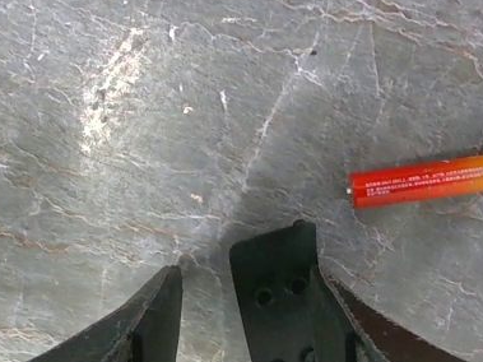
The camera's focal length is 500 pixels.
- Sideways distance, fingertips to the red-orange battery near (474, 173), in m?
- right by 0.064 meters
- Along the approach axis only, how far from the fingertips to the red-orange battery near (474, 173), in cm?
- around 1.4 centimeters
